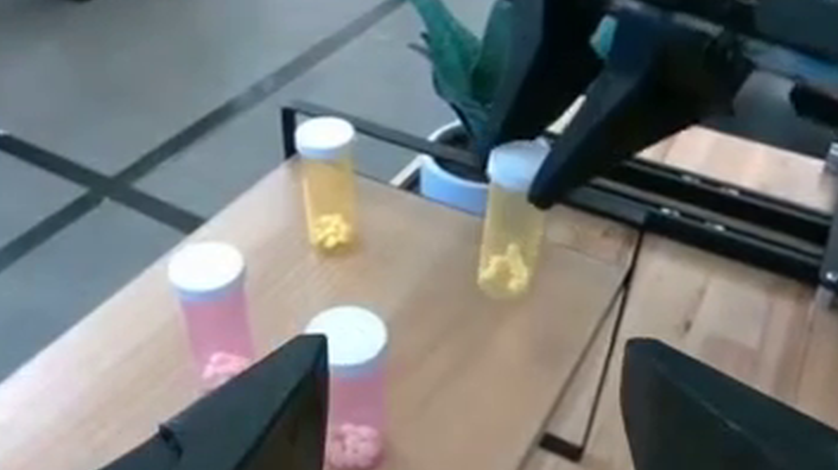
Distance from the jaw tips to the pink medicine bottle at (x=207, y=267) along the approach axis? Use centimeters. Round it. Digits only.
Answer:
16
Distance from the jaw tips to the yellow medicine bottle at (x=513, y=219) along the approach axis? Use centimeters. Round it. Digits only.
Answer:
21
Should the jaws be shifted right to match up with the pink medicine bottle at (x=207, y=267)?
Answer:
no
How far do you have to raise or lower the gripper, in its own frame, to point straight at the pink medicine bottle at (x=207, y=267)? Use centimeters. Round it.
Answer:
down: 5
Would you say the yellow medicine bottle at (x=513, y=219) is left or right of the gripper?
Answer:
right
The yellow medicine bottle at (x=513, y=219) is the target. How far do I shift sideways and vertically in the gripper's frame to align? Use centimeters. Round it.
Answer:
right: 3, down: 5
